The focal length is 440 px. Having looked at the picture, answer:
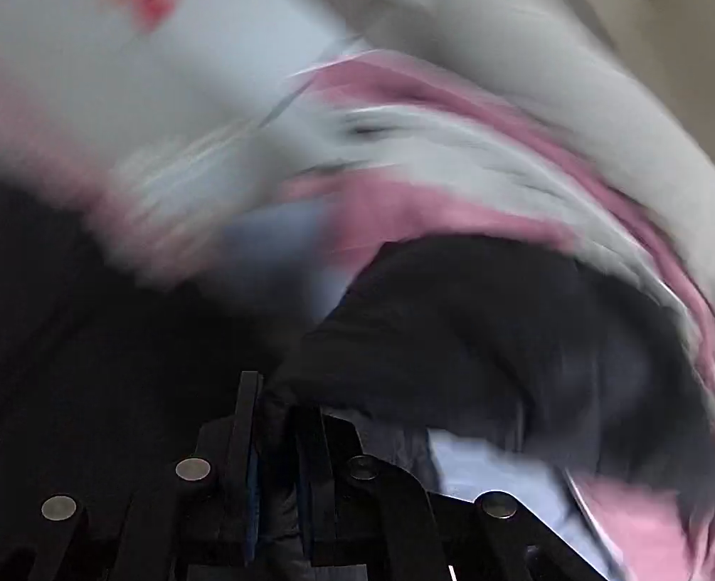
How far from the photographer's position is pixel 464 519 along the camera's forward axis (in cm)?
7.1

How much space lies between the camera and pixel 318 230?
332 millimetres

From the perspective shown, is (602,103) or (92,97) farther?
(92,97)

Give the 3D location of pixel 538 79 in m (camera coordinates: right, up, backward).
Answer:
(0.167, 0.178, -0.330)

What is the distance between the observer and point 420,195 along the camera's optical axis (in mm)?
318

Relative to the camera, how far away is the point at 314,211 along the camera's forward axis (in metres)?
0.328

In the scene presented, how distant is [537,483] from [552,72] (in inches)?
14.57

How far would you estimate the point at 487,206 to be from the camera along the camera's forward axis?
1.063ft

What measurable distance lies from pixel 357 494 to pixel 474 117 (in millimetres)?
364

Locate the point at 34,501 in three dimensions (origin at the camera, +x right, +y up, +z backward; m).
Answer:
(-0.146, -0.105, -0.148)

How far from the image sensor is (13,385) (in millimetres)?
182

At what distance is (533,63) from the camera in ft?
1.075

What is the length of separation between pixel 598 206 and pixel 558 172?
0.156 feet

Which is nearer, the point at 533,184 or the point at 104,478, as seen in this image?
the point at 104,478

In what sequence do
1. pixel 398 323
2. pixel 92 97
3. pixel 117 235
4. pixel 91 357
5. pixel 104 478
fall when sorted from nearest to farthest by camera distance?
1. pixel 398 323
2. pixel 104 478
3. pixel 91 357
4. pixel 117 235
5. pixel 92 97

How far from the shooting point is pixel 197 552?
6.2 cm

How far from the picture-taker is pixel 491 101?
355mm

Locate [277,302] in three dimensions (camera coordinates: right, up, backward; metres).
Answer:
(-0.066, -0.010, -0.356)

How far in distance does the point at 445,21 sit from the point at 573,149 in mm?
160

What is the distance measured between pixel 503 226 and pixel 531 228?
24 millimetres

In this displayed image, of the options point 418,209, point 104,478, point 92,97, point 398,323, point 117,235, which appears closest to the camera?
point 398,323

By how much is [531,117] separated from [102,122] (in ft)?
1.861

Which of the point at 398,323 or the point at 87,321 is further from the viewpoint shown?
the point at 87,321
